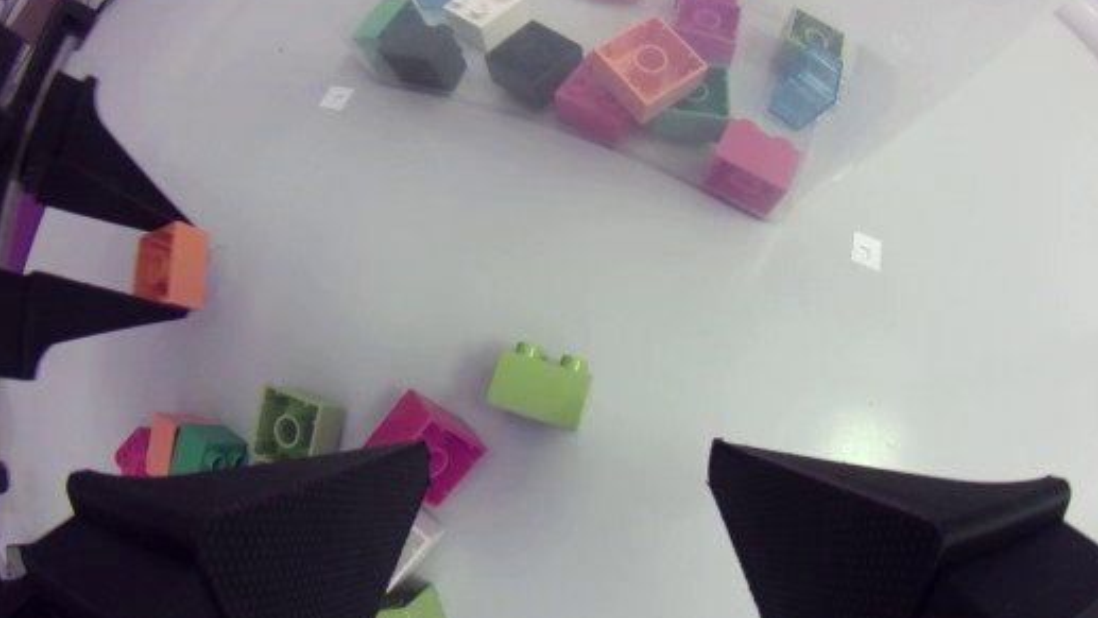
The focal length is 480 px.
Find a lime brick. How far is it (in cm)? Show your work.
Pixel: (542, 385)
Edge pixels: (493, 371), (587, 397)
Size in pixels = sqrt((587 - 493)^2 + (397 - 371)^2) = 98 px
Actual size: about 3.2 cm
Depth = focal length * actual size / size in pixels = 480 * 3.2 / 98 = 15.7 cm
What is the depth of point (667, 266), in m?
0.193
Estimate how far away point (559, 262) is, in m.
0.195
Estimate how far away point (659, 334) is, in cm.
18.7
